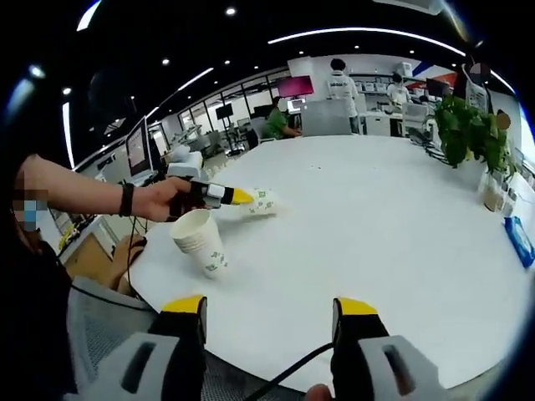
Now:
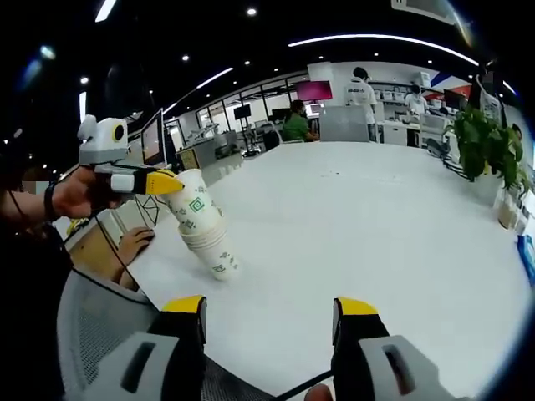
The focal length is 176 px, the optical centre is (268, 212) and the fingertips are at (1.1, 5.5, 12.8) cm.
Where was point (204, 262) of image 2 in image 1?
[196, 263]
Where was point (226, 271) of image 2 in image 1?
[218, 269]
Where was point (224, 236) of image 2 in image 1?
[215, 236]
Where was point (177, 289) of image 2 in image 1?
[173, 290]
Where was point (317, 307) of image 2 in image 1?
[310, 301]
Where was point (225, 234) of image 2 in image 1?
[216, 234]
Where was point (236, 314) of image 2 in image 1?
[232, 310]
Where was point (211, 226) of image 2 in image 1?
[201, 228]
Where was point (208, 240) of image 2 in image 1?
[199, 241]
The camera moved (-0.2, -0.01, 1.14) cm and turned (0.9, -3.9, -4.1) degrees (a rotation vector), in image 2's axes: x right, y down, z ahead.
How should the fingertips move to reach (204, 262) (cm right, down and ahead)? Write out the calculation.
Same point in image 1: (196, 263)
Lens distortion: small
Without the rotation = (196, 263) rotated by (-0.9, 3.9, 4.1) degrees = (206, 260)
Shift in x = 206 - 204 = 2 px, too small to triangulate
Depth: about 25.6 cm
Right of the camera: about -10.1 cm
Down from the camera: about 7.9 cm
Offset = (right, down, depth) - fingertips = (-10.1, 7.9, 25.6) - (1.1, 5.5, 12.8) = (-11.2, 2.4, 12.8) cm
Between the fingers? no
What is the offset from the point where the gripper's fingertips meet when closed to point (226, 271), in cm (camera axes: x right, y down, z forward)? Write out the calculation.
Same point in image 1: (218, 269)
Lens distortion: small
Without the rotation = (218, 269) rotated by (-0.9, 3.9, 4.1) degrees = (227, 268)
Shift in y = 268 - 271 = -3 px, too small to triangulate
Depth: about 27.0 cm
Right of the camera: about -6.8 cm
Down from the camera: about 9.5 cm
Offset = (right, down, depth) - fingertips = (-6.8, 9.5, 27.0) - (1.1, 5.5, 12.8) = (-7.9, 4.0, 14.2) cm
Between the fingers? no
